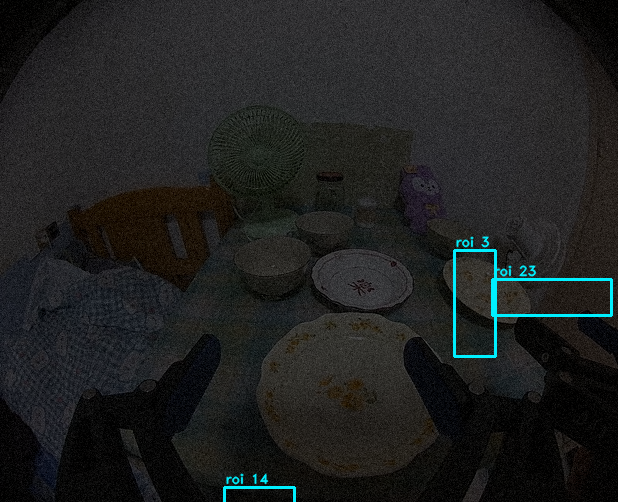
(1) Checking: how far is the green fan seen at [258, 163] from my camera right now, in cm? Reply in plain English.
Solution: About 44.1 cm from the camera.
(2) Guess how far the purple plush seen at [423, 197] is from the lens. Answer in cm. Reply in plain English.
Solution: Estimated at 59.1 cm.
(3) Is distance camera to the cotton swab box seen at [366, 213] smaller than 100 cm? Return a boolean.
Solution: true
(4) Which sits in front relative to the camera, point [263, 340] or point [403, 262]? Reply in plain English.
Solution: Point [263, 340], I think.
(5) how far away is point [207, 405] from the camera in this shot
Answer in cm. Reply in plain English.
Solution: Roughly 23.2 cm from the viewpoint.
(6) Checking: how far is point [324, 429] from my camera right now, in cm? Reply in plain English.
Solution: Around 20.8 cm.
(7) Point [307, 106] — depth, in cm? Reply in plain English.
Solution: About 57.0 cm.
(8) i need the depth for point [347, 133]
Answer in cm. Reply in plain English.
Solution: I'd estimate 61.4 cm.
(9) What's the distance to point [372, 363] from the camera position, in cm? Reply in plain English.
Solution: The camera is 27.8 cm from point [372, 363].
